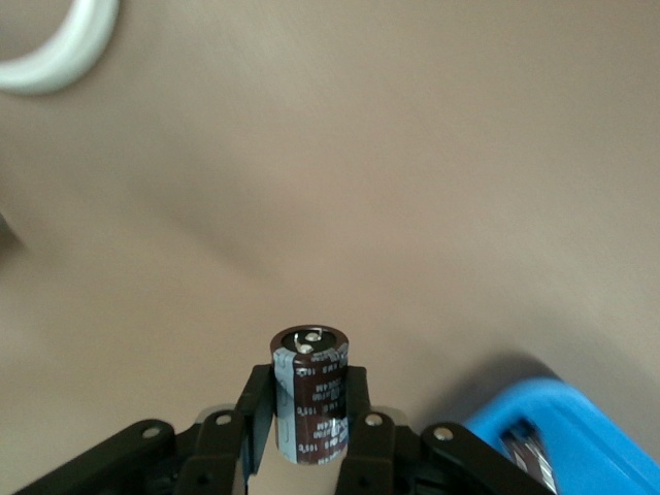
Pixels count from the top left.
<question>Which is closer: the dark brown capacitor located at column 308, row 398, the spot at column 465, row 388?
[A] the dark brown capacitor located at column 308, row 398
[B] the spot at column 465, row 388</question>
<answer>A</answer>
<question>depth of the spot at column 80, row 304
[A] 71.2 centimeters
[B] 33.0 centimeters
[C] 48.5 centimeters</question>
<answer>B</answer>
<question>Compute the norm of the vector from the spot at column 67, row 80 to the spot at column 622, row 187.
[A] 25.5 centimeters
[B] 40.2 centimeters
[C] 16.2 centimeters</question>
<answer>B</answer>
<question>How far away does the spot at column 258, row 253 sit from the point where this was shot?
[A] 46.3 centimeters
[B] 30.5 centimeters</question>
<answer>B</answer>
